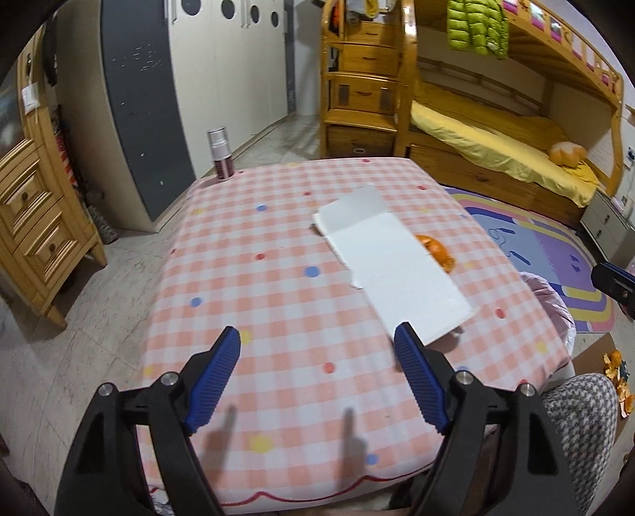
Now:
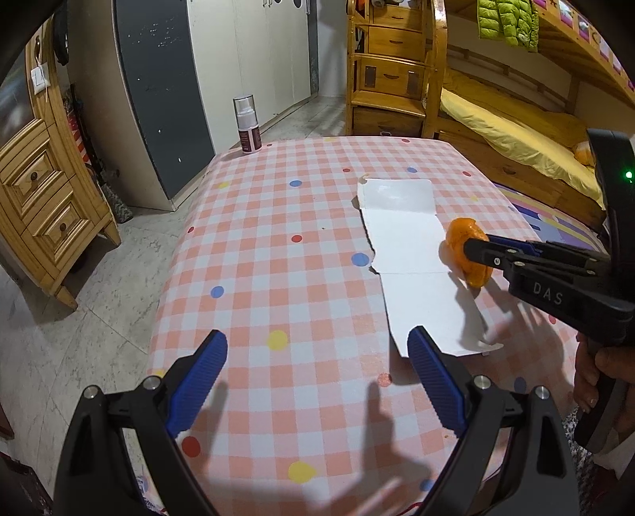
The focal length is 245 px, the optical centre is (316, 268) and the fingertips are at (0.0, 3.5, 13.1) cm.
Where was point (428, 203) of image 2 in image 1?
[379, 218]
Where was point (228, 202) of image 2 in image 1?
[204, 226]
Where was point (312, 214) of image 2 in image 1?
[274, 235]
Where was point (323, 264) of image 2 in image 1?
[281, 277]
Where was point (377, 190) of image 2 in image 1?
[332, 210]
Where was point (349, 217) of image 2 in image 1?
[305, 236]
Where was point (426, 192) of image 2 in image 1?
[378, 209]
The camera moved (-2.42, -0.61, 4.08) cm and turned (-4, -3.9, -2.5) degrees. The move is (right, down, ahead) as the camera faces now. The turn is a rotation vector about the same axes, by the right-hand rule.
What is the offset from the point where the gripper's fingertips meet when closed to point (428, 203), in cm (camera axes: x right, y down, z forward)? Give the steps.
Match in image 1: (379, 218)
Lens distortion: too large to triangulate
Depth ≈ 23.7 cm
Right of the camera ≈ 12.1 cm
Down from the camera ≈ -7.0 cm
Offset = (right, down, depth) − fingertips = (12.1, -7.0, 23.7) − (0.0, 3.5, 13.1) = (12.1, -10.5, 10.6) cm
Would closing now pinch that exact spot? no
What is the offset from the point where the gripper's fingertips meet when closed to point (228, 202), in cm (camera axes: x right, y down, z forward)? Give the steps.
Match in image 1: (204, 226)
Lens distortion: small
Without the rotation = (204, 226) rotated by (4, 3.9, 2.5) degrees = (224, 205)
Disparity in x = 224 − 228 = -4 px, too small to triangulate
Depth ≈ 26.4 cm
Right of the camera ≈ -10.2 cm
Down from the camera ≈ -7.6 cm
Offset = (right, down, depth) − fingertips = (-10.2, -7.6, 26.4) − (0.0, 3.5, 13.1) = (-10.2, -11.1, 13.3) cm
Would closing now pinch that exact spot? no
